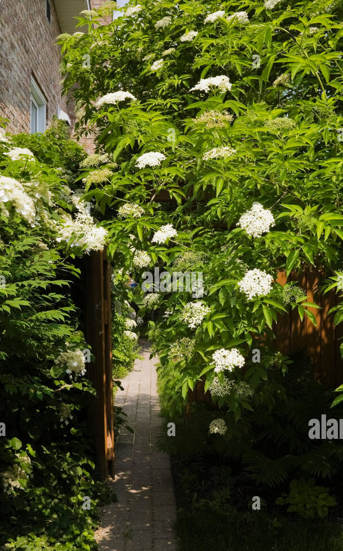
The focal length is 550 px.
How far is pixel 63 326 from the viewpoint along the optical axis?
275 cm

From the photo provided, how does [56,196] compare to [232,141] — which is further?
[56,196]

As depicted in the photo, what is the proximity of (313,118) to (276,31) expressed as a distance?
1.10 meters

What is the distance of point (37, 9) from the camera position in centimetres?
743

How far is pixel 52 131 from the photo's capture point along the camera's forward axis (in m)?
5.06

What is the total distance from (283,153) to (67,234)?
3.97 feet

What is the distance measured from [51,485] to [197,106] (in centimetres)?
285

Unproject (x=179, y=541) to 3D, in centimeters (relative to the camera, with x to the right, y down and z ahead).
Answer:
(6, 186, 372)

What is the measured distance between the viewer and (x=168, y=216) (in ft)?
10.6

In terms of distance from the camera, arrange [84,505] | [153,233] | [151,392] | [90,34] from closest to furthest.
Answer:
1. [153,233]
2. [84,505]
3. [90,34]
4. [151,392]

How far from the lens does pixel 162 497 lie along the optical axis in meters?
4.61

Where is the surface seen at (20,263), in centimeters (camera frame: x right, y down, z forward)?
(-73, -6, 268)

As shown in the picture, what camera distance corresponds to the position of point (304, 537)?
12.1ft

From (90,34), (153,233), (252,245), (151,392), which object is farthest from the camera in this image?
(151,392)

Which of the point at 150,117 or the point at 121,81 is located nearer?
the point at 150,117

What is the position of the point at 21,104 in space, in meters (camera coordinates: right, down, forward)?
(-1.73, -1.97, 6.46)

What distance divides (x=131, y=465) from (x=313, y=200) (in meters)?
3.79

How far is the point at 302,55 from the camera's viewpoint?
3.15 meters

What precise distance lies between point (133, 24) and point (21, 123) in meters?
2.37

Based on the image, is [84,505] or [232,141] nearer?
[232,141]

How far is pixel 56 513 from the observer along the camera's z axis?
382cm

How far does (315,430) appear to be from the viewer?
4.24m

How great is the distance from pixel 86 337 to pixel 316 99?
2.81 m
